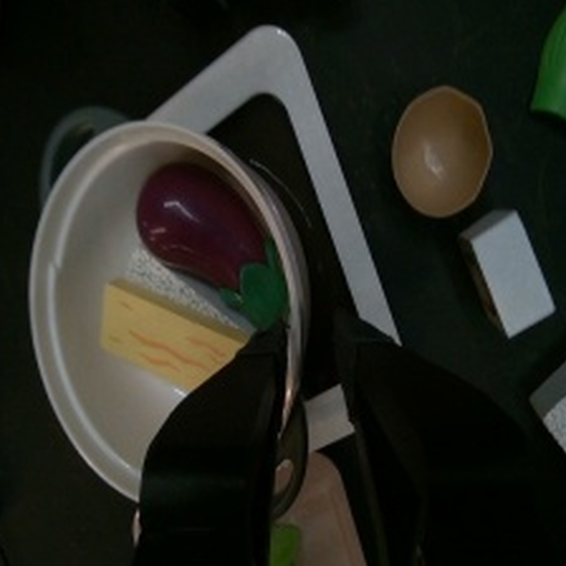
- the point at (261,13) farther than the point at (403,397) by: 13.8 centimeters.
